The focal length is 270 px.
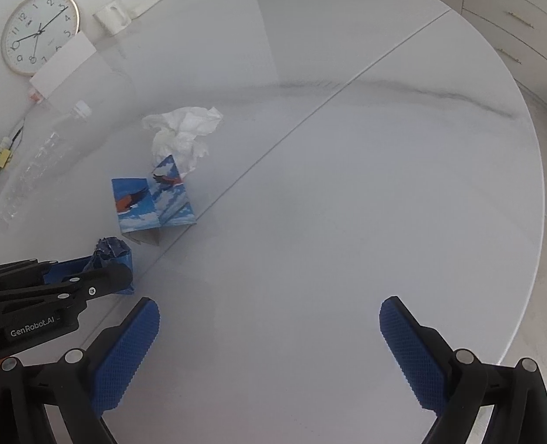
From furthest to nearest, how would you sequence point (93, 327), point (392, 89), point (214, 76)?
point (214, 76)
point (392, 89)
point (93, 327)

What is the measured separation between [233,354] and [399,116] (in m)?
0.23

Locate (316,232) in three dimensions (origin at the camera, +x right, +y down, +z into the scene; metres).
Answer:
(0.029, 0.007, 0.180)

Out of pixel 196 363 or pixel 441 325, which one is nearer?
pixel 441 325

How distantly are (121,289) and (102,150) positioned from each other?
204mm

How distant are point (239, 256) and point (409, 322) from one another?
0.411ft

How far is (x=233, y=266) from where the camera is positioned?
0.600ft

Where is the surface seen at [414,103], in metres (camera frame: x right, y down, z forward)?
(0.130, -0.109, 0.206)

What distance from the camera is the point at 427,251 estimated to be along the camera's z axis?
15.8cm

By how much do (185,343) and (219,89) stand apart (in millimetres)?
249

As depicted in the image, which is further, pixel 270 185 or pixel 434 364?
pixel 270 185

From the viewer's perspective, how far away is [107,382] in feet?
0.20

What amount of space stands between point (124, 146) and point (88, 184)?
61mm

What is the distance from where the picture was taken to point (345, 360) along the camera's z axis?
0.473ft

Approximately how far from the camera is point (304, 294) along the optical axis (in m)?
0.17

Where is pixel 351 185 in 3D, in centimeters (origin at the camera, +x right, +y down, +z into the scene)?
(5.7, -2.6, 18.8)

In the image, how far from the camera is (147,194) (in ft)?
0.62

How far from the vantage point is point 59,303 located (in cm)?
9.9

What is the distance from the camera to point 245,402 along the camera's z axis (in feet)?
0.47

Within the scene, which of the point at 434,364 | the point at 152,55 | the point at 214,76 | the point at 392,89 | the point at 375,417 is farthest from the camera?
the point at 152,55

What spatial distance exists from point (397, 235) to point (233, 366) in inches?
5.43

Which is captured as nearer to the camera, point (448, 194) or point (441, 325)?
point (441, 325)

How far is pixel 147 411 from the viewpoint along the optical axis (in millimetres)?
151
